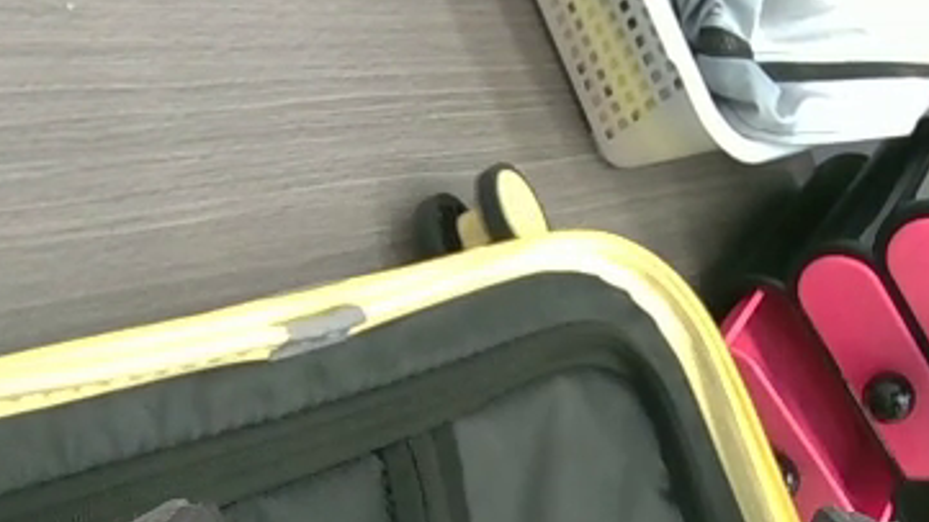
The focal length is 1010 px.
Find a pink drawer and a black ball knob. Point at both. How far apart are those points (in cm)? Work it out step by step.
Pink drawer: at (847, 302), depth ≈ 57.8 cm
Black ball knob: at (886, 397), depth ≈ 59.6 cm
Offset across the image ≈ 6.1 cm
Depth offset = 59.6 − 57.8 = 1.8 cm
Straight-line distance = √(offset across the image² + depth offset²) = √(6.1² + 1.8²) = 6.4 cm
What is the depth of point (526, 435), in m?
0.41
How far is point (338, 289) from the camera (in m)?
0.33
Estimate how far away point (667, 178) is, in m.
0.65
